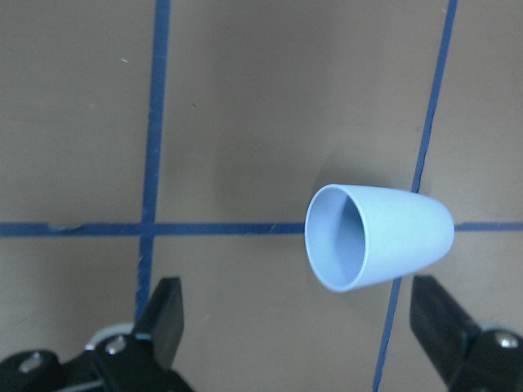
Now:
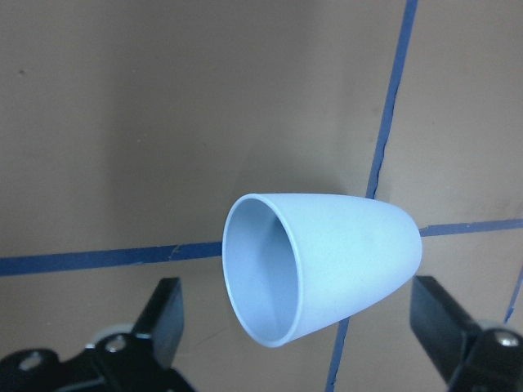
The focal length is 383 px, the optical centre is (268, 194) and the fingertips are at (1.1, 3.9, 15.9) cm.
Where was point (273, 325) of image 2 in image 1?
[343, 275]
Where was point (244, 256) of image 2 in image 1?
[321, 230]
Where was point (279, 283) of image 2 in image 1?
[346, 248]
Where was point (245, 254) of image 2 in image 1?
[322, 229]
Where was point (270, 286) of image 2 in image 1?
[340, 251]
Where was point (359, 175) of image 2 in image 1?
[406, 177]
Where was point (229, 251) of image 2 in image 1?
[310, 226]
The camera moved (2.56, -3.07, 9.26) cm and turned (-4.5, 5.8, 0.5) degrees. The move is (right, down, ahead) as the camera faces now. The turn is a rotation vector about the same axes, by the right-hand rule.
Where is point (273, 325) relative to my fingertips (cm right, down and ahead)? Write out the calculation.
Same point in image 1: (343, 275)
Lens distortion: small
Corrected for the turn = (343, 275) rotated by (4.5, -5.8, -0.5) degrees = (303, 243)
Shift in y = 243 − 325 = -82 px
Pixels from centre = 243 − 194 = 49 px
Depth = (focal length × move down − pixels from centre × move ahead) / shift = (383 × (-3.07) − 49 × 9.26) / (-82) = (-1175.81 − 453.74) / (-82) = -1629.55 / (-82) = 19.9 cm
Right of the camera = (x − centre x) × depth / focal length = (273 − 268) × 19.9 / 383 = 0.3 cm
Down from the camera = (y − centre y) × depth / focal length = (325 − 194) × 19.9 / 383 = 6.8 cm
Offset = (right, down, depth) − fingertips = (0.3, 6.8, 19.9) − (1.1, 3.9, 15.9) = (-0.8, 2.9, 4.0) cm
Between the fingers? no
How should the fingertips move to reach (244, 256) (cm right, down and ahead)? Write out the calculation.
Same point in image 1: (321, 230)
Lens distortion: small
Corrected for the turn = (321, 230) rotated by (4.5, -5.8, -0.5) degrees = (282, 199)
Shift in y = 199 − 256 = -57 px
Pixels from centre = 199 − 194 = 5 px
Depth = (focal length × move down − pixels from centre × move ahead) / shift = (383 × (-3.07) − 5 × 9.26) / (-57) = (-1175.81 − 46.3) / (-57) = -1222.11 / (-57) = 21.4 cm
Right of the camera = (x − centre x) × depth / focal length = (244 − 268) × 21.4 / 383 = -1.3 cm
Down from the camera = (y − centre y) × depth / focal length = (256 − 194) × 21.4 / 383 = 3.5 cm
Offset = (right, down, depth) − fingertips = (-1.3, 3.5, 21.4) − (1.1, 3.9, 15.9) = (-2.4, -0.4, 5.5) cm
Between the fingers? no
